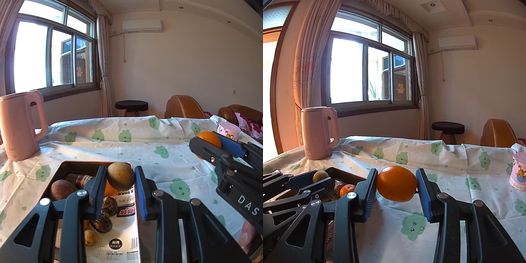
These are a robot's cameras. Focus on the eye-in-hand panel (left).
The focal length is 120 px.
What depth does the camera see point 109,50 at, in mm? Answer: about 2239 millimetres
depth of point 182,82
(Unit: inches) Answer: about 88 inches
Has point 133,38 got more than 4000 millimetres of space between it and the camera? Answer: no
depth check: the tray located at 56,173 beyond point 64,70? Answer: no
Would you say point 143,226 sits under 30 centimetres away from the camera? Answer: yes
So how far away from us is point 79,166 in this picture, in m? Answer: about 0.24 metres
